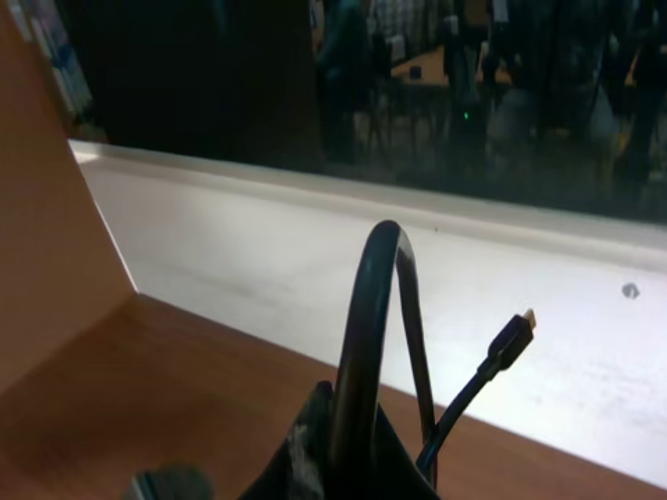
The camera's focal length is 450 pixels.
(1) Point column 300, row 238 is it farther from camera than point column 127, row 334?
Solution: No.
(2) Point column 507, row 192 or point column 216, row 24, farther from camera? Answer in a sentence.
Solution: That would be point column 216, row 24.
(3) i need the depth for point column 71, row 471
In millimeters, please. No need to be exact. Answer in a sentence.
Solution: I'd estimate 777 mm.
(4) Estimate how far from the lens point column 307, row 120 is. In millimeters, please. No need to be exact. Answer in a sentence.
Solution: It's roughly 866 mm from the lens.
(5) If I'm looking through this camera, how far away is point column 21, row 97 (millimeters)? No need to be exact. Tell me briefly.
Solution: Roughly 893 mm from the viewpoint.
